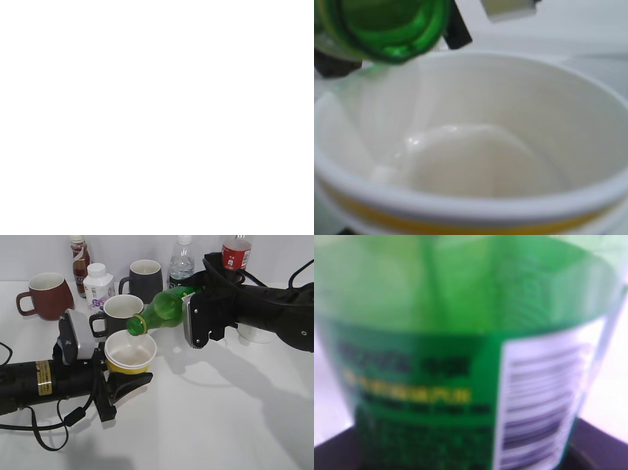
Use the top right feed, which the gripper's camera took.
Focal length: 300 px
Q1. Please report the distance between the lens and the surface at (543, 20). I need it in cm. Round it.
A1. 48 centimetres

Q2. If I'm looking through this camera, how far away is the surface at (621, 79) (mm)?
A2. 321 millimetres

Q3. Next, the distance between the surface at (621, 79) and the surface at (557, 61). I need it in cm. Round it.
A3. 8 centimetres

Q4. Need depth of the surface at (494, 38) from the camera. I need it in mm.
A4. 442 millimetres

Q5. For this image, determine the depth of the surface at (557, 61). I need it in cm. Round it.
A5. 37 centimetres

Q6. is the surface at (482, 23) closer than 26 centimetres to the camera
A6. No

